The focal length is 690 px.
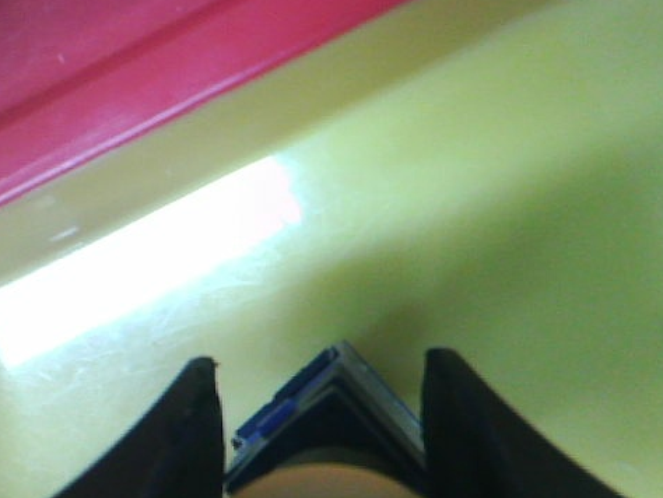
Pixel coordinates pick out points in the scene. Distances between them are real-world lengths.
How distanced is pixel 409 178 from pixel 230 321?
56 mm

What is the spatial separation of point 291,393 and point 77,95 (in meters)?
0.075

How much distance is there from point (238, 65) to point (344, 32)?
0.97 inches

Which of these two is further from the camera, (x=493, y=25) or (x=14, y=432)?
(x=14, y=432)

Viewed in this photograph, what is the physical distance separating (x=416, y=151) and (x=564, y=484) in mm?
100

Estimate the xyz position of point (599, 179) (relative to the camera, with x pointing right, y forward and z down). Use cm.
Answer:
(6.2, 16.1, -1.6)

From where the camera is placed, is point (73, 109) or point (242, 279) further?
point (242, 279)

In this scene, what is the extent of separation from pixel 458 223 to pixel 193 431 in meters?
0.093

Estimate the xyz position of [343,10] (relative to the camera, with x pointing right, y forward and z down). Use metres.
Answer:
(0.002, 0.143, -0.050)

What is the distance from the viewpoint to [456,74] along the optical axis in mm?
159

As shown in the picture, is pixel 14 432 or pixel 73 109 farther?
pixel 14 432

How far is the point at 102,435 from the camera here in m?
0.178

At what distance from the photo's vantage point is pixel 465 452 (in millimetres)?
89

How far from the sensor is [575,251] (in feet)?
0.539

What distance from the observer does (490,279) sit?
166 millimetres

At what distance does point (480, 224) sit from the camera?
16.4 centimetres

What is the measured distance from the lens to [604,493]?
0.075 m

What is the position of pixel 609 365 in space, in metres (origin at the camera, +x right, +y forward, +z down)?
(0.066, 0.168, 0.028)

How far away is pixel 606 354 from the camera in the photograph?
16.8 cm

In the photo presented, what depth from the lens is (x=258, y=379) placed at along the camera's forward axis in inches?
6.82

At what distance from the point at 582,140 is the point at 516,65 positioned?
2.3cm
